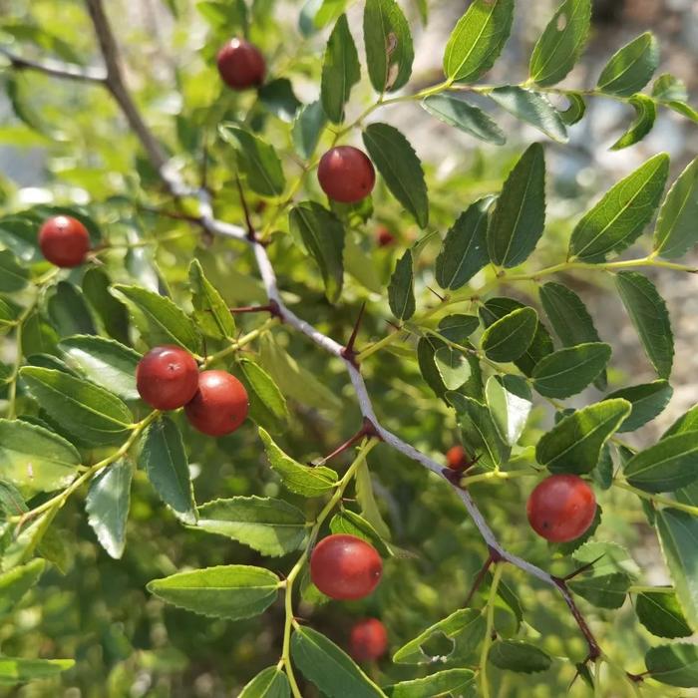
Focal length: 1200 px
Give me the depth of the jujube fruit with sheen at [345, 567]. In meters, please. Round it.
0.26m.
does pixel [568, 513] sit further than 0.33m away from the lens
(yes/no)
No.
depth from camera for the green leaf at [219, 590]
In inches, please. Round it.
10in.
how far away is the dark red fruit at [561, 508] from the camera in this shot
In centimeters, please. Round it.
25cm.
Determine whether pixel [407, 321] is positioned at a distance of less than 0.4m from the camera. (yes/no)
Yes.
